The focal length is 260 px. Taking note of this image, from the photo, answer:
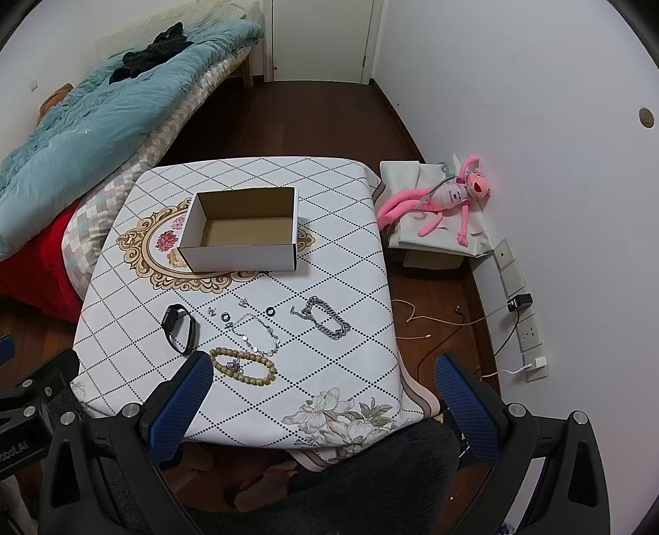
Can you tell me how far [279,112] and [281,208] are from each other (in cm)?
145.6

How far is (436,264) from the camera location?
867 millimetres

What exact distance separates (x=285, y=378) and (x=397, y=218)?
2.114ft

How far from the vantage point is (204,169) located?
20.97 inches

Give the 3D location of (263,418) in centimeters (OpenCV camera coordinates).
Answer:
(-8.5, 19.7, 29.7)

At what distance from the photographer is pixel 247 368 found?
329mm

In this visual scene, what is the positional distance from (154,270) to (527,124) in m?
0.975

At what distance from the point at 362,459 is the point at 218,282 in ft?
1.123

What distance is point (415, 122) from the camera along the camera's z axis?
128.0 cm

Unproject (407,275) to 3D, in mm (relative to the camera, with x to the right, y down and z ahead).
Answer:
(284, 27, 941)

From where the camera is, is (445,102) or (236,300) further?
(445,102)

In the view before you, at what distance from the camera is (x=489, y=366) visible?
2.395 feet

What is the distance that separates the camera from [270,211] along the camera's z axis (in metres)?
0.457

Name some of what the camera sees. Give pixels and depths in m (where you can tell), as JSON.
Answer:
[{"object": "thick silver chain bracelet", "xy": [326, 317]}, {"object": "thin silver chain", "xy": [257, 334]}, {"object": "empty white cardboard box", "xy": [240, 257], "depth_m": 0.373}, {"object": "black wristband", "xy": [180, 329], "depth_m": 0.345}, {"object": "pink plush toy", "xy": [446, 197], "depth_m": 0.821}, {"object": "wooden bead bracelet", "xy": [243, 366]}]

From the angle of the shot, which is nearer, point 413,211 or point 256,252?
point 256,252

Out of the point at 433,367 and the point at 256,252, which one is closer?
the point at 256,252

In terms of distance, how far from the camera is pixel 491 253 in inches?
30.18

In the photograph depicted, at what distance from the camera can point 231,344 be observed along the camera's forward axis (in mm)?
344
